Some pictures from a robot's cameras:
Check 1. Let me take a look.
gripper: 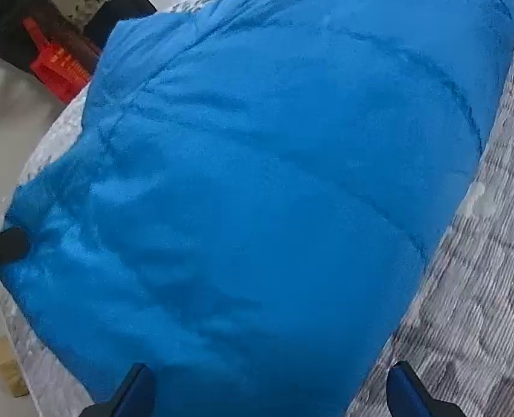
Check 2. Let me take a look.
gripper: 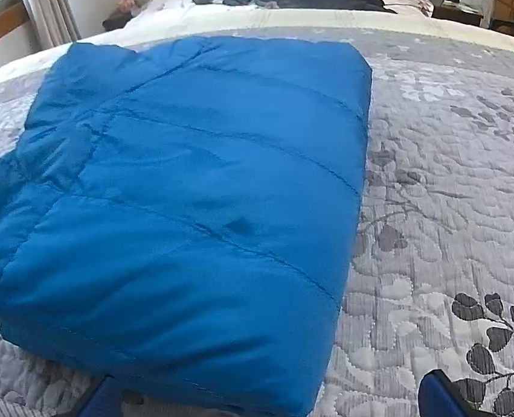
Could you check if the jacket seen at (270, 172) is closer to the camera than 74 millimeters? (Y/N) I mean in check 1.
N

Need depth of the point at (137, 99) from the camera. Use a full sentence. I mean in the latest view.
Along the camera's viewing axis, the point at (137, 99) is 208 millimeters out.

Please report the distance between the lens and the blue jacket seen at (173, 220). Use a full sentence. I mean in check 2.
The blue jacket seen at (173, 220) lies at roughly 150 millimeters from the camera.

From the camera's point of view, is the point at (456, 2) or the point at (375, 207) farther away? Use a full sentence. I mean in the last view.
Comparing the point at (456, 2) and the point at (375, 207), the more distant object is the point at (456, 2).

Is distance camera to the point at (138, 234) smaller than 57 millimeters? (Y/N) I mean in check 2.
N

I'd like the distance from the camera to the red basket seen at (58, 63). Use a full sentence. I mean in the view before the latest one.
The camera depth at the red basket seen at (58, 63) is 1057 millimeters.

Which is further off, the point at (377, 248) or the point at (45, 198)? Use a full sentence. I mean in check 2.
Of the two, the point at (377, 248) and the point at (45, 198), the farther is the point at (377, 248).

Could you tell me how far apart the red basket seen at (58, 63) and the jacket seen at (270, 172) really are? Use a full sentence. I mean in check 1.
The red basket seen at (58, 63) and the jacket seen at (270, 172) sit about 1241 millimeters from each other.

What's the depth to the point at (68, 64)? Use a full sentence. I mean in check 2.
The range from the camera to the point at (68, 64) is 223 millimeters.

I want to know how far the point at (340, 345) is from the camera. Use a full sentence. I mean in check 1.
The camera sees the point at (340, 345) at a depth of 117 millimeters.

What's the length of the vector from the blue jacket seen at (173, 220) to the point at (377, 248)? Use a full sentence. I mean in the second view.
Measured point to point, the blue jacket seen at (173, 220) and the point at (377, 248) are 149 millimeters apart.

